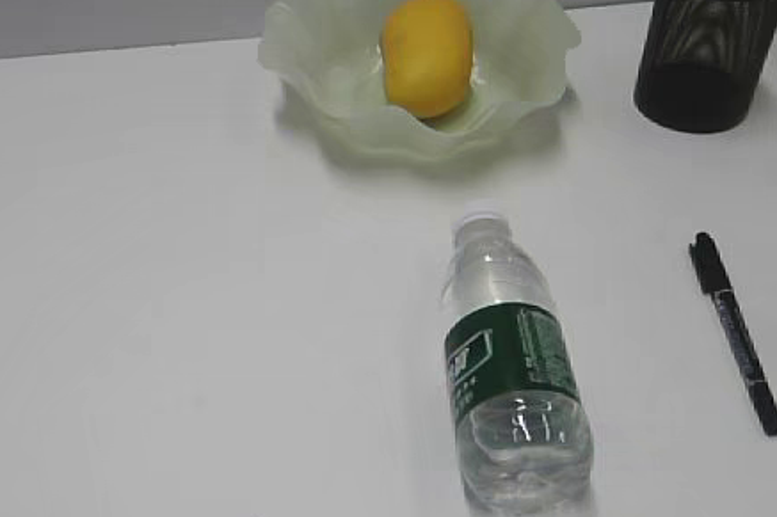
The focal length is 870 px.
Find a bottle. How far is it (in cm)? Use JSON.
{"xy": [512, 386], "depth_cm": 38.2}
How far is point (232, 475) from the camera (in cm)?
42.0
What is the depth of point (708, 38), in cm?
55.7
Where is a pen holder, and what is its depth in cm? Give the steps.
Pixel: (708, 38)
Edges: (650, 26), (768, 52)
Apparent size = sqrt((768 - 650)^2 + (52 - 26)^2) = 121 px
Actual size ≈ 7.6 cm
Distance from the camera = focal length * actual size / apparent size = 870 * 7.6 / 121 = 54.6 cm
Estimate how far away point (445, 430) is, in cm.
43.6
